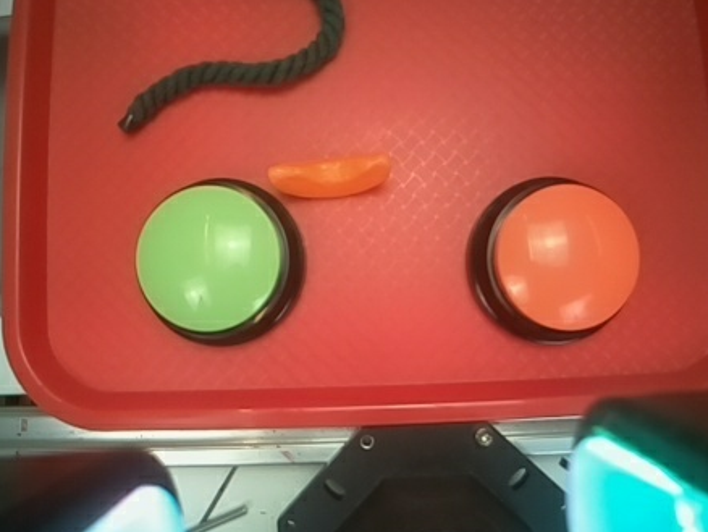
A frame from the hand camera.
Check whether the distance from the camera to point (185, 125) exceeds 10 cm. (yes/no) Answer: Yes.
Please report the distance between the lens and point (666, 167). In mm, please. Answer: 289 mm.
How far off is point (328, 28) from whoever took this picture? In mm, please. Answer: 301 mm.
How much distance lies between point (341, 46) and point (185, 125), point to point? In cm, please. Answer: 9.9 cm.
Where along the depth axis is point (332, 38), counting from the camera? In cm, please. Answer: 30.0 cm.
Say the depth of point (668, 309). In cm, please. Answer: 28.1 cm.
